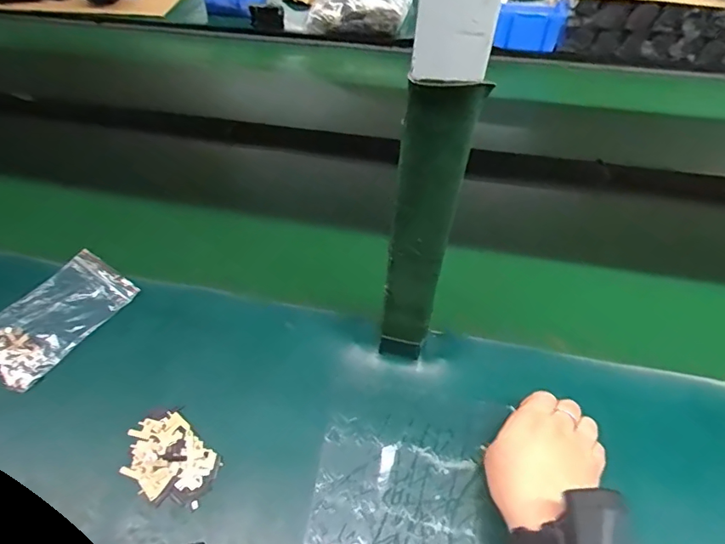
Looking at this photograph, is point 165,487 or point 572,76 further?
point 572,76

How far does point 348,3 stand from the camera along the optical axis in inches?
33.41

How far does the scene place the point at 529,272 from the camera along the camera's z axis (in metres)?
0.615

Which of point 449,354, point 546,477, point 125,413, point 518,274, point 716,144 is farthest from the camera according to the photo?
point 716,144

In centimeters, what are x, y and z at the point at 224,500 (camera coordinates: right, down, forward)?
(-11.3, 18.6, 39.0)

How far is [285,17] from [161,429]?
2.513 feet

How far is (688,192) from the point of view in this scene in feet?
2.295

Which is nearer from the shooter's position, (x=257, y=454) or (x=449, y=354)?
(x=257, y=454)

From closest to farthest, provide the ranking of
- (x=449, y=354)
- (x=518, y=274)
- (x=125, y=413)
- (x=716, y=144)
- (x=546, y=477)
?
(x=546, y=477)
(x=125, y=413)
(x=449, y=354)
(x=518, y=274)
(x=716, y=144)

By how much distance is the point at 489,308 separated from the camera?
24.16 inches

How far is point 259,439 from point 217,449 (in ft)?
0.121

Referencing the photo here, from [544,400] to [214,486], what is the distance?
287 millimetres

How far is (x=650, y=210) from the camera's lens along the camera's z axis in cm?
72.4

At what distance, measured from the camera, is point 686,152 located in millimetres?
857

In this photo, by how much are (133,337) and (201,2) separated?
0.656 meters

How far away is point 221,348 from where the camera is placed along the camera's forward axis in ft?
1.559

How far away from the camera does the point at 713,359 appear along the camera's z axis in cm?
60.0

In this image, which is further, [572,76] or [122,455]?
[572,76]

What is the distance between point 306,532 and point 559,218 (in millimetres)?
576

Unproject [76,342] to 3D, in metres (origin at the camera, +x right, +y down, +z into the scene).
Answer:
(-0.271, 0.067, 0.446)

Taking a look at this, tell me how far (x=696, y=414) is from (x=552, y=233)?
0.372 m

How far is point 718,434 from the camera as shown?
43.5 centimetres

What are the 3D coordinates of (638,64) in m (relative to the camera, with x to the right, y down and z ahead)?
(0.480, -0.363, 0.888)
